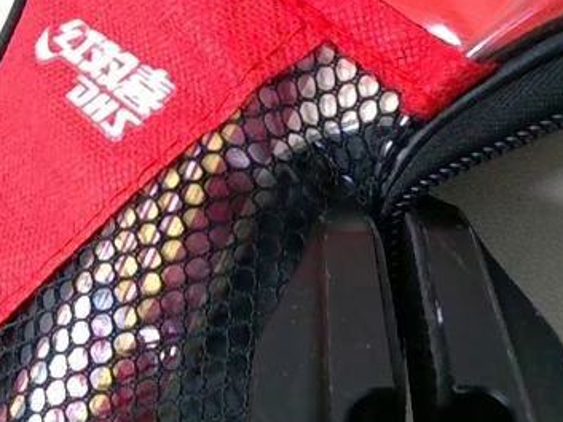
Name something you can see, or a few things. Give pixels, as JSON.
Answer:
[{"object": "mesh", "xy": [236, 239]}]

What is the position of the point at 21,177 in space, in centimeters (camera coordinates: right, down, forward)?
(-4.7, -0.6, 11.8)

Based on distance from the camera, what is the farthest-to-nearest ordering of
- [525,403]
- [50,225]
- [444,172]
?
1. [50,225]
2. [444,172]
3. [525,403]

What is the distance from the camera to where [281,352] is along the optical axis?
2.57 inches

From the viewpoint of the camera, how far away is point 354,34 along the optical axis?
90mm

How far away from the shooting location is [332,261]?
0.239 feet

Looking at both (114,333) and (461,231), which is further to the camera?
(114,333)

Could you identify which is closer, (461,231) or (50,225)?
(461,231)

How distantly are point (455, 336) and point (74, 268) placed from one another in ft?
0.229

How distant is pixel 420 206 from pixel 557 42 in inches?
1.03

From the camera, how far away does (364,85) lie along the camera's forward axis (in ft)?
0.292

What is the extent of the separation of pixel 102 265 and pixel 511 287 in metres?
0.066

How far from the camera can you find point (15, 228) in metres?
0.118

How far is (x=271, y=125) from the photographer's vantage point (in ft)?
0.314

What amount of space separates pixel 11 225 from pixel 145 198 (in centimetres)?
3.1

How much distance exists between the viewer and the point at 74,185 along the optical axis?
0.111 meters

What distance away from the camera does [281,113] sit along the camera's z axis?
9.5cm

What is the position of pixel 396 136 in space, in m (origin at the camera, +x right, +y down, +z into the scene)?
(0.016, -0.010, 0.085)
